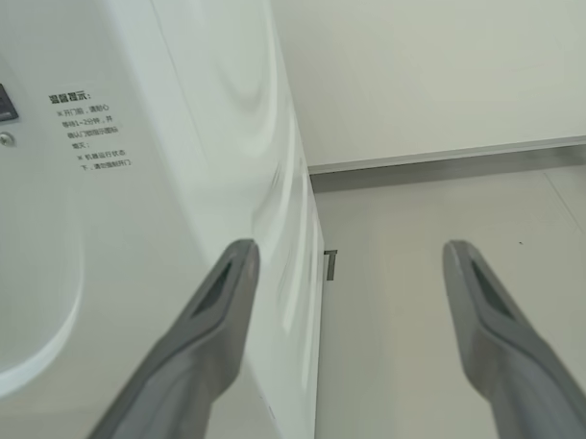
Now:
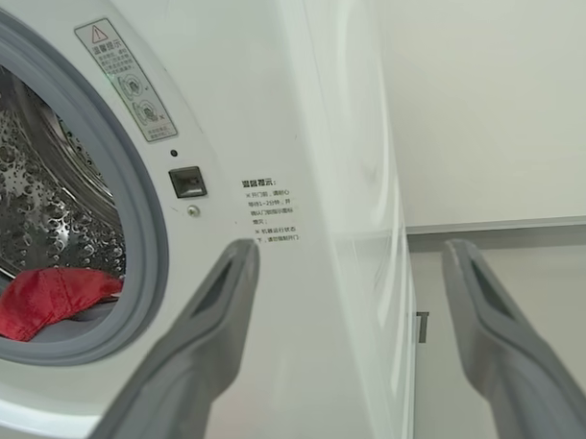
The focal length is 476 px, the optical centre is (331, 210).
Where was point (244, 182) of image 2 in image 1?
[52, 98]
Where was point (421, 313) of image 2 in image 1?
[329, 252]
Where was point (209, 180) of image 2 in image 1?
[17, 99]
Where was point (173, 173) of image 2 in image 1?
out of view
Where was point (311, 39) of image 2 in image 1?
out of view
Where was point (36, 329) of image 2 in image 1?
out of view
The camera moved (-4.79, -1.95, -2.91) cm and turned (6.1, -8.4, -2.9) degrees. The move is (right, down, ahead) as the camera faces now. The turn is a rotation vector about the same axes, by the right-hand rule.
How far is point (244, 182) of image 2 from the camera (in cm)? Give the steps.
In image 1: (52, 98)
Lens distortion: small
Corrected for the turn = (52, 98) rotated by (-6.1, 8.4, 2.9) degrees = (147, 145)
Parallax in x = 147 − 244 = -97 px
Pixels from centre = 147 − 331 = -184 px
Depth = (focal length × move right − pixels from centre × move ahead) / parallax = (476 × (-4.79) − (-184) × (-2.91)) / (-97) = (-2280.04 − 535.44) / (-97) = -2815.48 / (-97) = 29.0 cm
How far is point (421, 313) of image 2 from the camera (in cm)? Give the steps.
In image 1: (329, 252)
Lens distortion: small
Corrected for the turn = (329, 252) rotated by (-6.1, 8.4, 2.9) degrees = (396, 306)
Parallax in x = 396 − 421 = -25 px
Pixels from centre = 396 − 331 = 65 px
Depth = (focal length × move right − pixels from centre × move ahead) / parallax = (476 × (-4.79) − 65 × (-2.91)) / (-25) = (-2280.04 − (-189.15)) / (-25) = -2090.89 / (-25) = 83.6 cm
